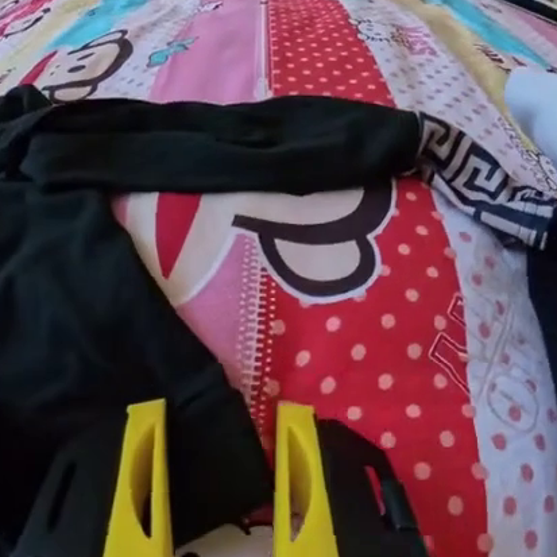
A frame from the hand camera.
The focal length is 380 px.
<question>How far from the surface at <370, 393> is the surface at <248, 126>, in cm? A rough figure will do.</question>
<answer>20 cm</answer>
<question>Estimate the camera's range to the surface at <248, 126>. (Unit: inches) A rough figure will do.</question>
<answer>10 in</answer>
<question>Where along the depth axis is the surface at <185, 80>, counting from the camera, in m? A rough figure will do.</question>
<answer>0.36 m</answer>
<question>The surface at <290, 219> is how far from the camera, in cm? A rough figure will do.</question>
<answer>23 cm</answer>
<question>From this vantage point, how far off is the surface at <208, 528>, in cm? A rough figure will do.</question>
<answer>11 cm</answer>
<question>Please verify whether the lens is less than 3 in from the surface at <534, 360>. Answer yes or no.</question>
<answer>no</answer>
